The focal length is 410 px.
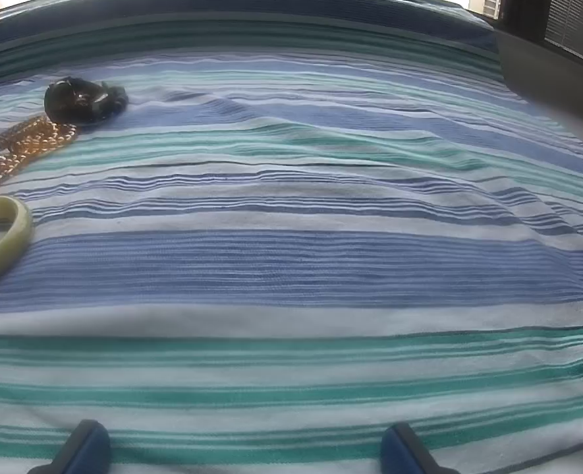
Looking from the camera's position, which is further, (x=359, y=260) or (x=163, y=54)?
(x=163, y=54)

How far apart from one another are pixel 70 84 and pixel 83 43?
0.308 m

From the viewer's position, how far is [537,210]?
0.879 ft

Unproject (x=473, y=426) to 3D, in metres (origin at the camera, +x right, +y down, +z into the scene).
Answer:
(0.069, 0.066, 0.127)

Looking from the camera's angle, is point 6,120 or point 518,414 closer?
point 518,414

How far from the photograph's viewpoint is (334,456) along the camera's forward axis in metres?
0.114

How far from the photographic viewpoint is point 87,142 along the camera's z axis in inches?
11.44

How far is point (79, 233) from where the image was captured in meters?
0.193

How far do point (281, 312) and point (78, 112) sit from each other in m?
0.280

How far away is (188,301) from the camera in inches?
6.36

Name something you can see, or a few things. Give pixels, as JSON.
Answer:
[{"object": "black band", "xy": [82, 99]}, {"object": "gold bead chain", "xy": [20, 154]}]

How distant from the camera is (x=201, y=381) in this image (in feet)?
0.432

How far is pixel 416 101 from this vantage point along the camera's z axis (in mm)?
439

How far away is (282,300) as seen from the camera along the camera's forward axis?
167 millimetres

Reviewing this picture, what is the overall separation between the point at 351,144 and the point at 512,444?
0.236 m

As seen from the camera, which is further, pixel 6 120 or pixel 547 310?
pixel 6 120

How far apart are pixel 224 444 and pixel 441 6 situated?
32.41 inches

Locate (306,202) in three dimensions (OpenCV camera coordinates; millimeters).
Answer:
(9, -20, 232)
